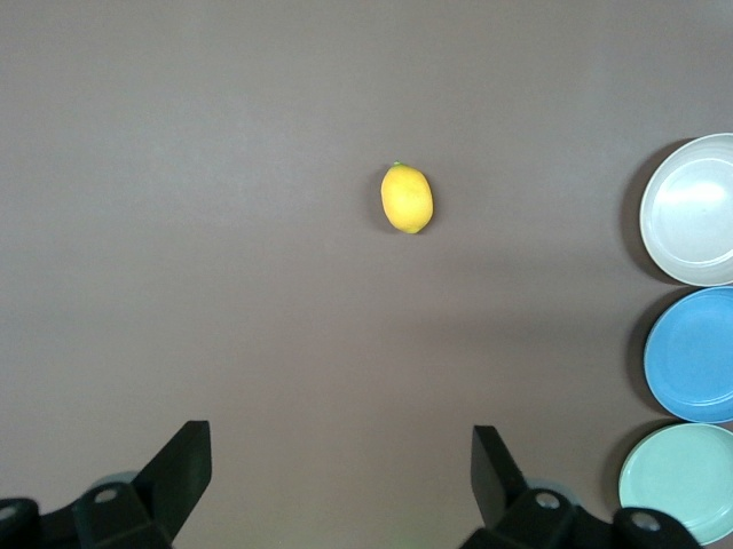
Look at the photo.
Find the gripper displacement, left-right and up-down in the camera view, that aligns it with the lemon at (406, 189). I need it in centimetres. In the wrist camera view, aligning the jaws with the lemon at (406, 189) takes a move of 5.4 centimetres to the right and 13.9 centimetres up.
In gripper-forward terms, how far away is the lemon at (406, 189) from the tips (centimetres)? The remaining forward travel before the fingers are even with the lemon at (406, 189) is 39.8 centimetres.
